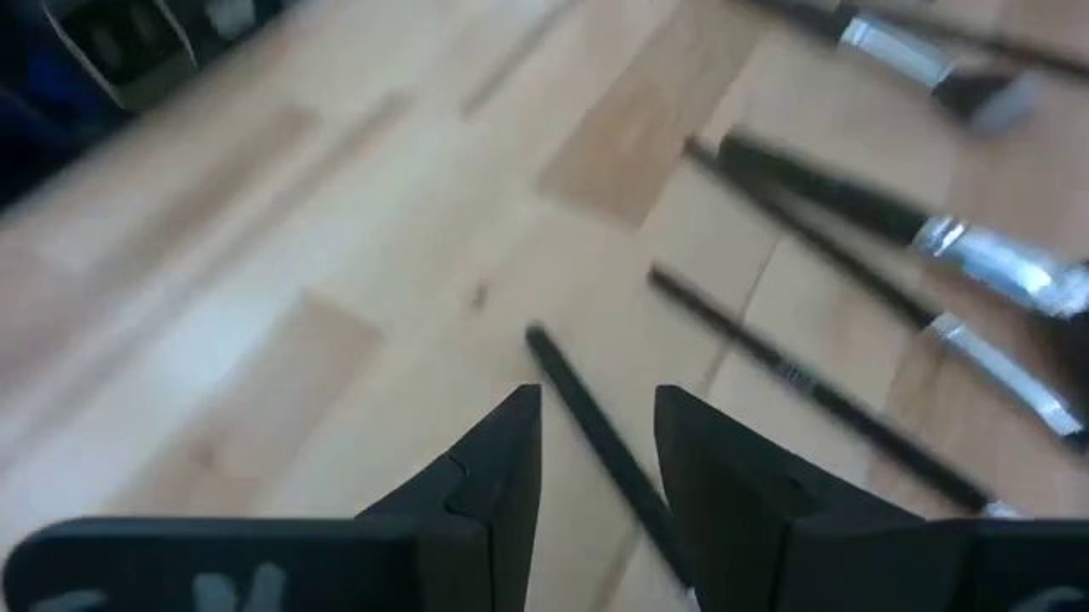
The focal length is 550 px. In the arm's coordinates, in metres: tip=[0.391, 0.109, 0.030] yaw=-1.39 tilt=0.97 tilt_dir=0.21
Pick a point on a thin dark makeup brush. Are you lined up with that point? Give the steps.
Thin dark makeup brush: pixel (610, 449)
Spot straight below the gripper: (593, 475)
Gap right in the image ≈ 0.004 m
Gap up in the image ≈ 0.006 m
Image right, in the arm's axes = (cos(yaw), sin(yaw)) = (cos(-1.39), sin(-1.39)) = (0.180, -0.984)
Image up, in the arm's axes = (-sin(yaw), cos(yaw)) = (0.984, 0.180)
Move = gap right · image right + gap up · image up = 0.004 · (0.180, -0.984) + 0.006 · (0.984, 0.180) = (0.007, -0.003) m
Goal = tip + move = (0.391, 0.109) + (0.007, -0.003) = (0.398, 0.106) m
Length of the move = √(0.007² + (-0.003)²) = 0.008 m
Lined up (within 0.02 m)? 0.008 < 0.02, so yes
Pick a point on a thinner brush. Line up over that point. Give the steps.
Thinner brush: pixel (931, 322)
Spot straight below the gripper: (593, 475)
Gap right in the image ≈ 0.102 m
Gap up in the image ≈ 0.042 m
Image right, in the arm's axes = (cos(yaw), sin(yaw)) = (cos(-1.39), sin(-1.39)) = (0.180, -0.984)
Image up, in the arm's axes = (-sin(yaw), cos(yaw)) = (0.984, 0.180)
Move = gap right · image right + gap up · image up = 0.102 · (0.180, -0.984) + 0.042 · (0.984, 0.180) = (0.060, -0.093) m
Goal = tip + move = (0.391, 0.109) + (0.060, -0.093) = (0.451, 0.016) m
Length of the move = √(0.060² + (-0.093)²) = 0.111 m
Lined up before moving (within 0.02 m)? 0.111 ≥ 0.02, so no
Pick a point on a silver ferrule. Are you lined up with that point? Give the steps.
Silver ferrule: pixel (1045, 283)
Spot straight below the gripper: (593, 475)
Gap right in the image ≈ 0.133 m
Gap up in the image ≈ 0.049 m
Image right, in the arm's axes = (cos(yaw), sin(yaw)) = (cos(-1.39), sin(-1.39)) = (0.180, -0.984)
Image up, in the arm's axes = (-sin(yaw), cos(yaw)) = (0.984, 0.180)
Move = gap right · image right + gap up · image up = 0.133 · (0.180, -0.984) + 0.049 · (0.984, 0.180) = (0.072, -0.122) m
Goal = tip + move = (0.391, 0.109) + (0.072, -0.122) = (0.463, -0.013) m
Length of the move = √(0.072² + (-0.122)²) = 0.142 m
Lined up (within 0.02 m)? 0.142 ≥ 0.02, so no
